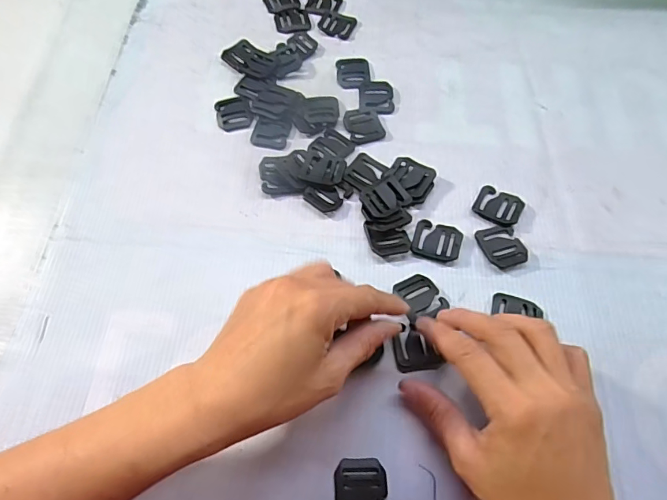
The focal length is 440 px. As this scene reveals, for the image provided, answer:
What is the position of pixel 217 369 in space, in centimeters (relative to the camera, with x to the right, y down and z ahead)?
(-5.9, 6.0, 22.1)

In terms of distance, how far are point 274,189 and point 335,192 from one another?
4.9cm

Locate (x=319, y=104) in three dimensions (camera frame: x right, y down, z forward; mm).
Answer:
(-13, -128, 392)

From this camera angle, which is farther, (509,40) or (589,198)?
(509,40)

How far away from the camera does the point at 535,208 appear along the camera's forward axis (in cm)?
35.8

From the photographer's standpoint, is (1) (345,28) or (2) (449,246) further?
(1) (345,28)

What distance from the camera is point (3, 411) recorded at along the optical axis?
0.274 meters

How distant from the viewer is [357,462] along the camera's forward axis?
26.9cm

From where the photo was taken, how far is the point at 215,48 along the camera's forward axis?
433 mm

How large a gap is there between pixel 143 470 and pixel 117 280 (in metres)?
0.154

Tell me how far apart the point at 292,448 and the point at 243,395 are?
0.263 ft

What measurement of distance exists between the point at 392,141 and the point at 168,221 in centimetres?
19.8

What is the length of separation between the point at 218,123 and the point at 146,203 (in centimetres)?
9.7

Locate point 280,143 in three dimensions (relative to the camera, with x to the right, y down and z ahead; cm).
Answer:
(-4.6, -9.1, 37.9)

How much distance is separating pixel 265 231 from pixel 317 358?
0.143m

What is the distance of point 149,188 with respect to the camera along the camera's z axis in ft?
1.163

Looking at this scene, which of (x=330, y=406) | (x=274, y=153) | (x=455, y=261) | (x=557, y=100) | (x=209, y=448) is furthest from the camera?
(x=557, y=100)

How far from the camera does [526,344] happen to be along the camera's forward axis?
25.6 centimetres

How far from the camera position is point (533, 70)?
0.427 meters

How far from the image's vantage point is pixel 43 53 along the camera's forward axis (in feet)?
1.376

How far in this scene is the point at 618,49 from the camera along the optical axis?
0.448m

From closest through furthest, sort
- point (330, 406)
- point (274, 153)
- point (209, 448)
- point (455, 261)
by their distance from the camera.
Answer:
point (209, 448) → point (330, 406) → point (455, 261) → point (274, 153)

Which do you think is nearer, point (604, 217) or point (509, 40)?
point (604, 217)
